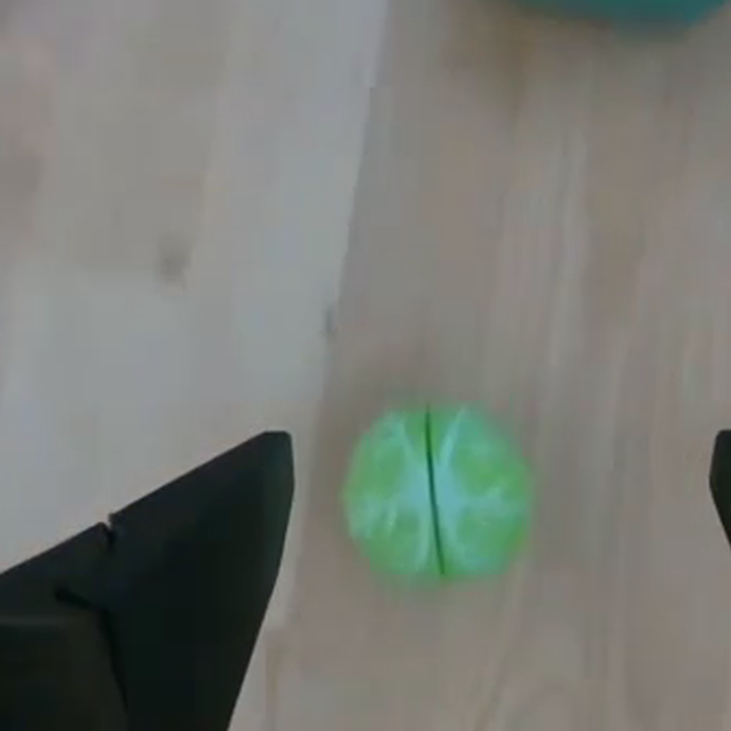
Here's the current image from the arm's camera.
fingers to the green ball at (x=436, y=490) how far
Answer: The gap between the jaw tips and the green ball at (x=436, y=490) is about 8.3 cm.
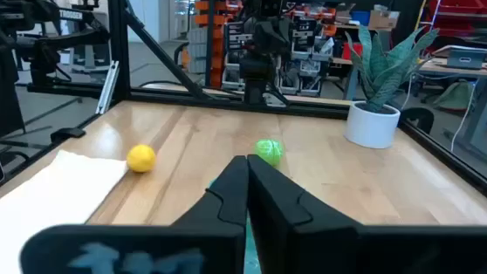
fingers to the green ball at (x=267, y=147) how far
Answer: The gap between the jaw tips and the green ball at (x=267, y=147) is about 33.7 cm.
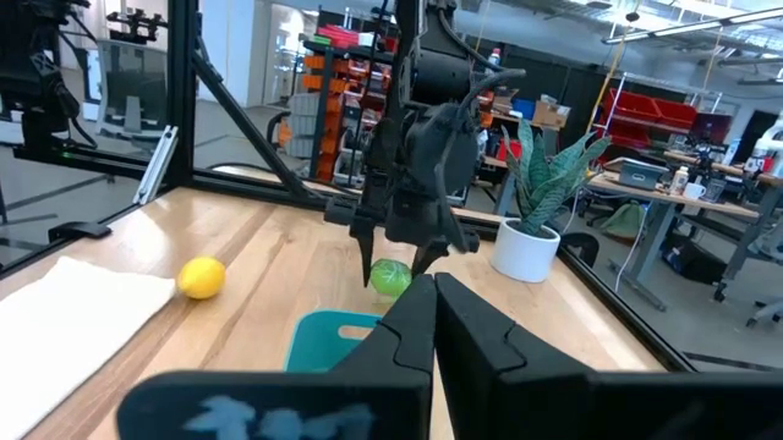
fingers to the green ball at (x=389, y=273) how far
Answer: The gap between the jaw tips and the green ball at (x=389, y=273) is about 34.3 cm.
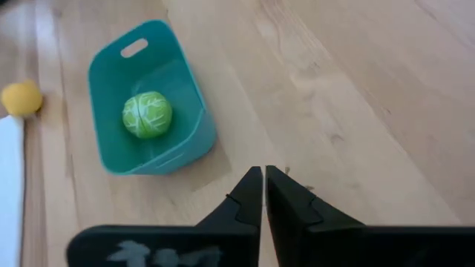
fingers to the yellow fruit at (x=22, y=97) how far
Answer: The gap between the jaw tips and the yellow fruit at (x=22, y=97) is about 35.6 cm.
